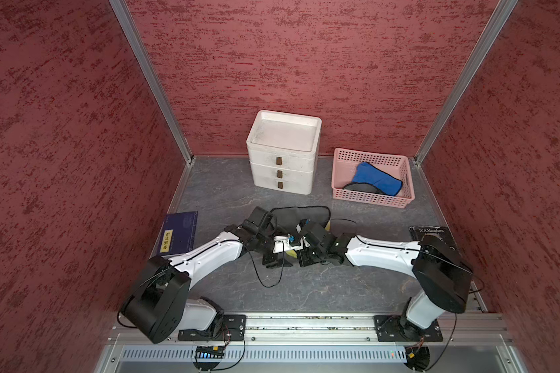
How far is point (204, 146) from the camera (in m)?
1.218
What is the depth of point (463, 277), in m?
0.471
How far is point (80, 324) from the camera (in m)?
0.638
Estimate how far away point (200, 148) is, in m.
1.236
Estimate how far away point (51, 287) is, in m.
0.560
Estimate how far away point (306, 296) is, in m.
0.819
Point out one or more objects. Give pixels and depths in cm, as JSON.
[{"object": "blue grey dishcloth", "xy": [367, 177], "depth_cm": 114.1}, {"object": "aluminium front rail", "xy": [262, 329], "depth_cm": 76.7}, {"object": "white three-drawer storage unit", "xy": [283, 147], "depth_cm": 92.7}]
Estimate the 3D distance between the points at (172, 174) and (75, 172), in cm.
51.8
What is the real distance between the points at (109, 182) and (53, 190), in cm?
17.1
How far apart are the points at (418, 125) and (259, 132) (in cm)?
74.0
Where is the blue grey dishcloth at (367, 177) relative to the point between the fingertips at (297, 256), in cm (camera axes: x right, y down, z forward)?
33.7, -28.4, 27.5
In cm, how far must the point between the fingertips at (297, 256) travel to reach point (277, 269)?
8.9
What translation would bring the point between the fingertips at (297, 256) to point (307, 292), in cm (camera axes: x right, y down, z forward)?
3.3, 11.1, -3.8
